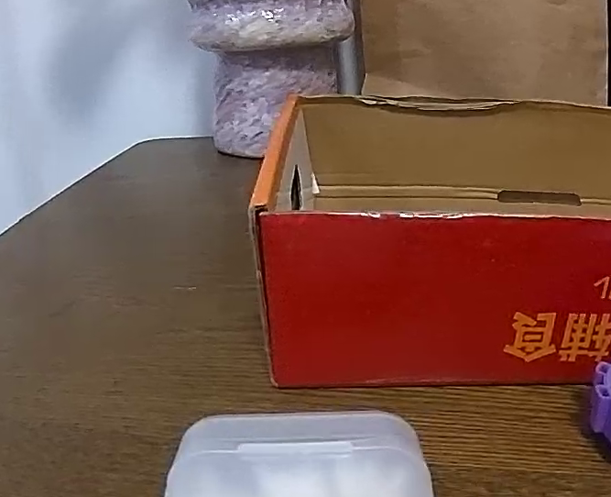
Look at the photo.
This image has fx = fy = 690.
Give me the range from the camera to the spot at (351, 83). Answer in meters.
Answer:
0.631
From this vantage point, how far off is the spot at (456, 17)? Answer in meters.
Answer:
0.532
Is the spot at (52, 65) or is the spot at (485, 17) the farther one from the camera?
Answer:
spot at (52, 65)
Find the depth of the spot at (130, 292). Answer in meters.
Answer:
0.342
